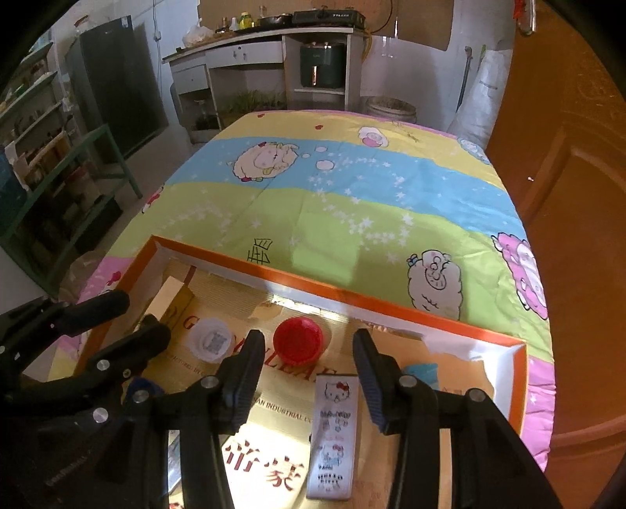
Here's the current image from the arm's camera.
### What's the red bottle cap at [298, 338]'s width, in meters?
Approximately 0.03 meters.

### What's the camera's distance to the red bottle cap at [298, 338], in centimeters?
The camera is 14 centimeters from the red bottle cap at [298, 338].

